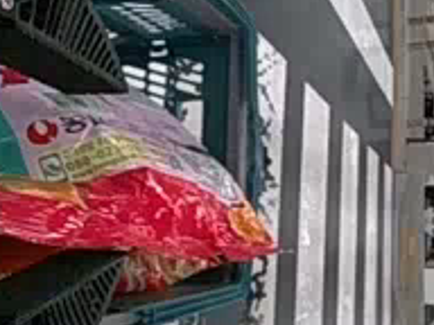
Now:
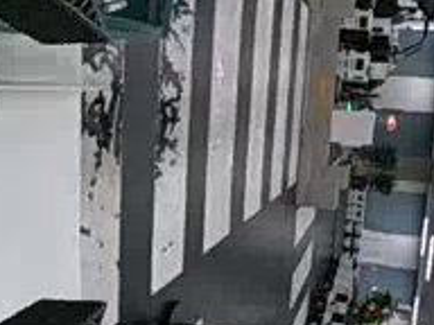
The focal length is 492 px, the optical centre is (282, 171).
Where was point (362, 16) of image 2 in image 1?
out of view
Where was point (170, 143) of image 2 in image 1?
[256, 321]
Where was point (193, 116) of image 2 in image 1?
[279, 289]
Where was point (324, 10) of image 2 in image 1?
[408, 170]
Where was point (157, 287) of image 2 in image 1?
out of view
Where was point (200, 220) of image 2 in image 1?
out of view
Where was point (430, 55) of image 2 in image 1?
out of view
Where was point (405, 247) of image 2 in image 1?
out of view
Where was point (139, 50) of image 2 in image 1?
hidden
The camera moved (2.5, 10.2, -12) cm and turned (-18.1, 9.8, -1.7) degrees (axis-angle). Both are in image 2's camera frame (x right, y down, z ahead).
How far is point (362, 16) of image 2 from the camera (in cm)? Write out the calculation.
Match in image 1: out of view, so can't triangulate
Depth ≈ 884.0 cm
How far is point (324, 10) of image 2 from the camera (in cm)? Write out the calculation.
Match in image 1: (408, 170)
Lens distortion: small
Without the rotation = (408, 170) rotated by (18.1, -9.8, 1.7) degrees = (327, 14)
Disparity in y = 14 - 10 = 4 px, too small to triangulate
Depth ≈ 648.5 cm
